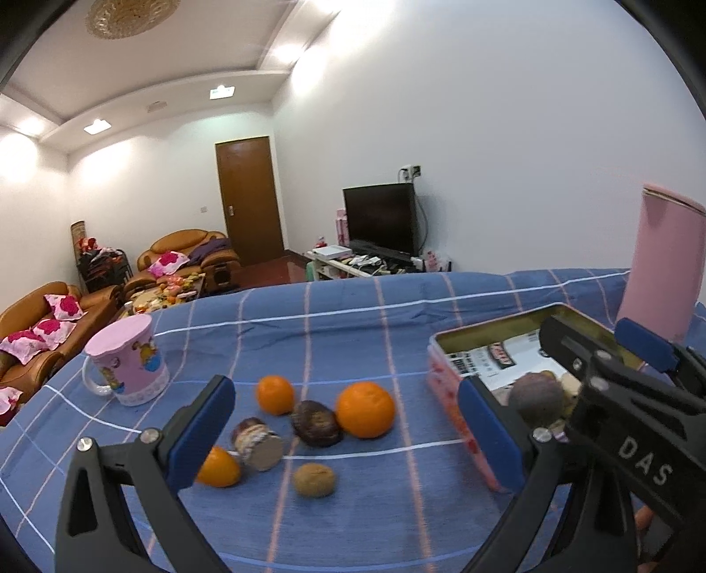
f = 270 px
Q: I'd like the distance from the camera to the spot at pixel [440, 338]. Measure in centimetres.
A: 24.4 centimetres
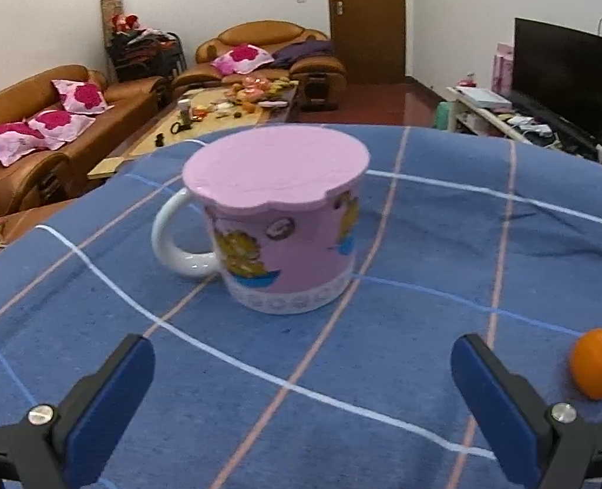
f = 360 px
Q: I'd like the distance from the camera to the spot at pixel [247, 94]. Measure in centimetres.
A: 178.1 centimetres
